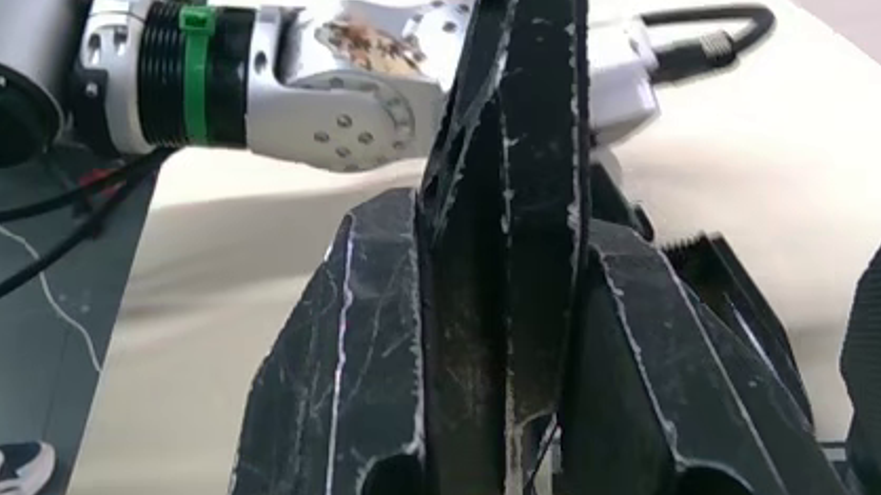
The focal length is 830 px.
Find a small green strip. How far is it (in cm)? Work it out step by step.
Pixel: (199, 17)
Opposite edges: (198, 7), (198, 144)
Apparent size = 144 − 7 = 137 px
Real size ≈ 5.1 cm
Depth = focal length × real size / apparent size = 830 × 5.1 / 137 = 30.9 cm
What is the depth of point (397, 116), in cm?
30.7
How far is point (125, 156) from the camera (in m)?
0.316
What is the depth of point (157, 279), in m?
0.347
